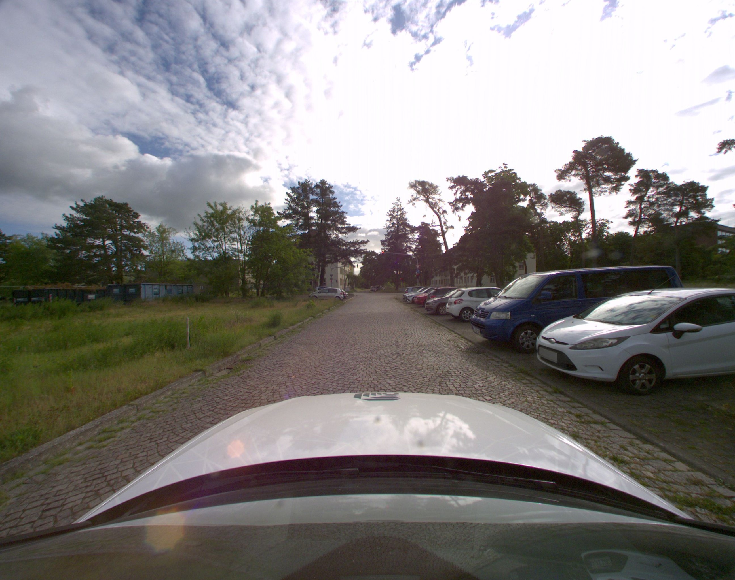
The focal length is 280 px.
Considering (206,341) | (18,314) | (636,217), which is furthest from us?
(636,217)

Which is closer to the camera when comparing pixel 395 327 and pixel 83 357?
pixel 83 357

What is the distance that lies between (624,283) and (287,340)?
29.5ft

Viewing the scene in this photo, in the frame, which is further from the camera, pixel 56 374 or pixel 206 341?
pixel 206 341

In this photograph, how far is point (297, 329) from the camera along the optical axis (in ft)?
35.0

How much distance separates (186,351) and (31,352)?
3.88m

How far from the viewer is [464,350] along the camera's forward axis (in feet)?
22.4

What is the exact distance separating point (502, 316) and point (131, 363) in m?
7.83

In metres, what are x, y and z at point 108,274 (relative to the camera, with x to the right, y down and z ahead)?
(-44.18, -2.35, 46.01)

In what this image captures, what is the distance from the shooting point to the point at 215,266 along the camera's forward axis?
25898 millimetres

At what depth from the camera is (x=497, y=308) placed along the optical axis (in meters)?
6.68

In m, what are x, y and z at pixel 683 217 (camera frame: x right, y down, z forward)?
(48.76, -10.95, 43.16)

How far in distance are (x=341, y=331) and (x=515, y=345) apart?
17.9ft

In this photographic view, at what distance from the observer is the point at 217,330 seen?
25.2ft

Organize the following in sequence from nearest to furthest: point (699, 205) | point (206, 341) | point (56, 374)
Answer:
point (56, 374) → point (206, 341) → point (699, 205)

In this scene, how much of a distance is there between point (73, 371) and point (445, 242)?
158ft

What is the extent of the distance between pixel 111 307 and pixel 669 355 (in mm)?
24247

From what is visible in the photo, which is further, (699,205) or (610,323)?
(699,205)

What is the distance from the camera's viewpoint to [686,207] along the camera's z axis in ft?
143

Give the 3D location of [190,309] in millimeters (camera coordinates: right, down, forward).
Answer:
(-12371, 1432, 18662)

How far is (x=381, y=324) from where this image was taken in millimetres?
10887

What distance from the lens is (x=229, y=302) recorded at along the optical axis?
77.8 feet

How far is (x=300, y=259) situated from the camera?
27242 mm
